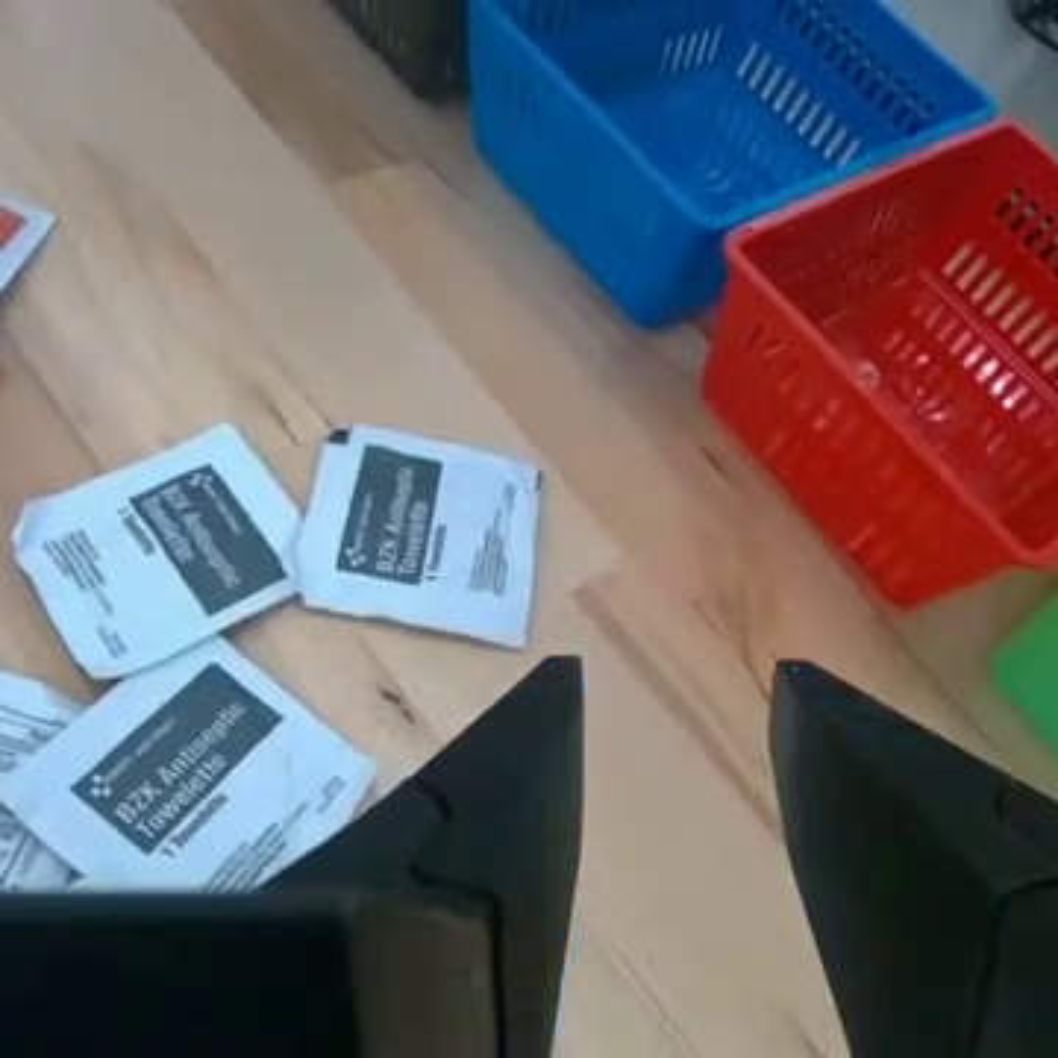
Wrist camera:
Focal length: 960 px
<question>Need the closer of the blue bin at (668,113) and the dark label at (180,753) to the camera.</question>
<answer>The dark label</answer>
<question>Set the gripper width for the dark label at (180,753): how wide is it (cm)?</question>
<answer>1.9 cm</answer>
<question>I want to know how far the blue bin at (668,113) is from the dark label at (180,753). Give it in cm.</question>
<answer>28.1 cm</answer>
